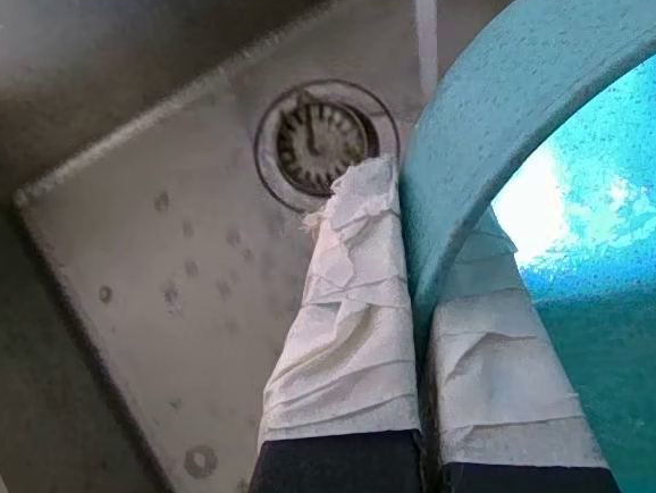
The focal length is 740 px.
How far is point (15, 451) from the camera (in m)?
0.36
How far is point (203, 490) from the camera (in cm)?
51.6
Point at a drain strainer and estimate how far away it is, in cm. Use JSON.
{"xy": [325, 130], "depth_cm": 58.3}
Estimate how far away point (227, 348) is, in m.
0.54
